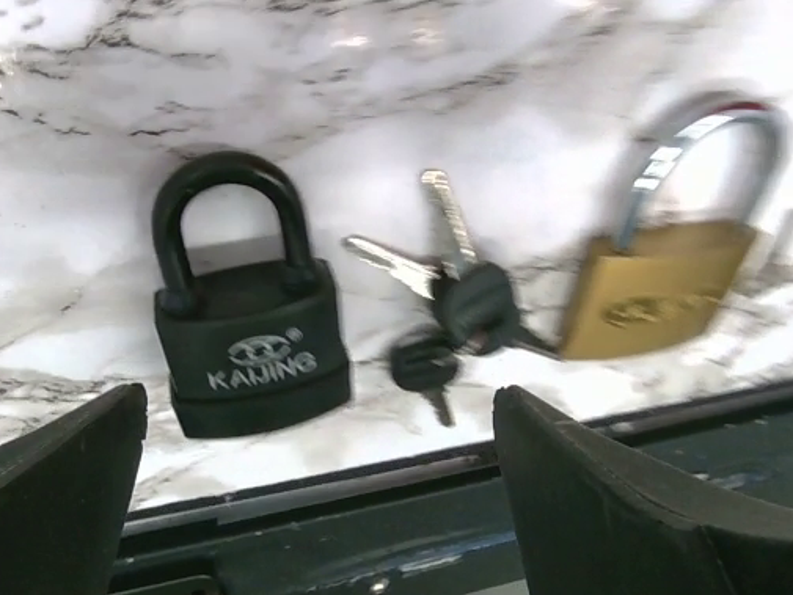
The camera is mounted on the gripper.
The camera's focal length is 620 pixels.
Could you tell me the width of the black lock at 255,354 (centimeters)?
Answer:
5
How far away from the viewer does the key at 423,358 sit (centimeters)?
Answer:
23
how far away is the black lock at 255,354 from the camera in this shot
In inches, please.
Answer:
7
